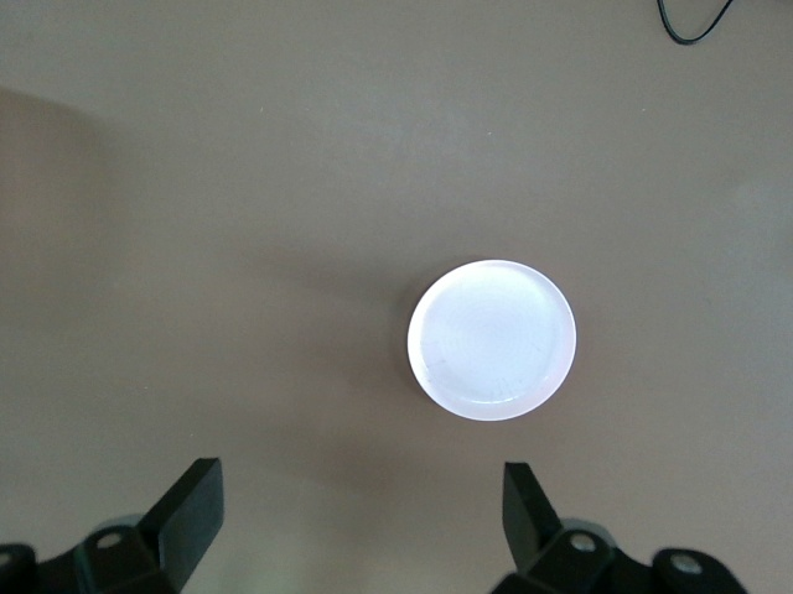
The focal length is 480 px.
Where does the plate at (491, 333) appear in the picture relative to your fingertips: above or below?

Above.

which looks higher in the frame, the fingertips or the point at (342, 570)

The fingertips.

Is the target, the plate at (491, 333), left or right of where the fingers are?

Right.

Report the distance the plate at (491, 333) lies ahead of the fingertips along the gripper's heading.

377 millimeters.

